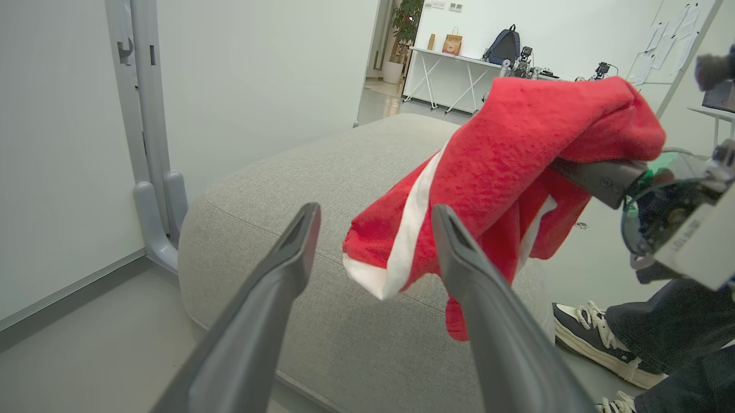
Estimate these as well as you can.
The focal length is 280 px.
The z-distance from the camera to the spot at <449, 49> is 3.828 m.
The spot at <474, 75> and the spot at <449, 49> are 0.509 m apart.
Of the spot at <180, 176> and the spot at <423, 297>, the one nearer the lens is the spot at <423, 297>.
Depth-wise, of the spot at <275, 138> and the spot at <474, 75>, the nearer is the spot at <275, 138>.
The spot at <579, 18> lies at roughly 3.093 m from the camera.
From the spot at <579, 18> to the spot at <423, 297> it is 4.376 m.
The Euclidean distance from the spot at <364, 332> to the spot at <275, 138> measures 0.798 m.
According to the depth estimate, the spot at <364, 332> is 0.335 m from the camera.
